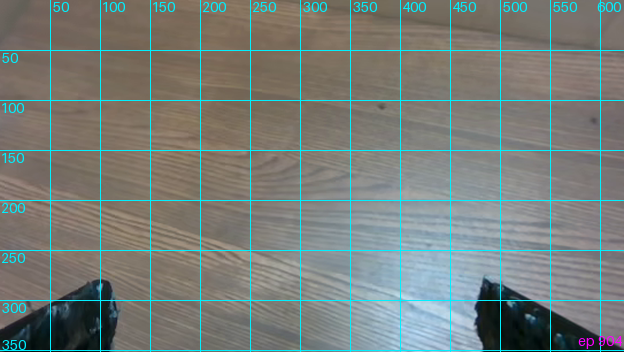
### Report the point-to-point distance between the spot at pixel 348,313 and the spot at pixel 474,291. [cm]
13.5 cm

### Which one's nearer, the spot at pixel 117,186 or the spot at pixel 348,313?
The spot at pixel 348,313

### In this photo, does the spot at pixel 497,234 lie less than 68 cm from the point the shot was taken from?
Yes

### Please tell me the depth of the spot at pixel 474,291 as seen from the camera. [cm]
40.2 cm

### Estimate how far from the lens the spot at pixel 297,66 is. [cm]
52.6 cm

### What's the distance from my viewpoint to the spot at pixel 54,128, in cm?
51.6 cm

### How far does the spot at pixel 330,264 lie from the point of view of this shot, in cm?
42.3 cm

